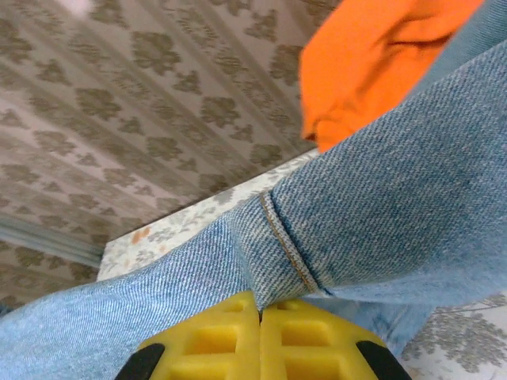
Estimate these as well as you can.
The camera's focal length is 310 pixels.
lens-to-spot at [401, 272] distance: 9.7cm.
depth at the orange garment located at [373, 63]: 28.1cm.
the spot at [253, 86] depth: 47.8cm.
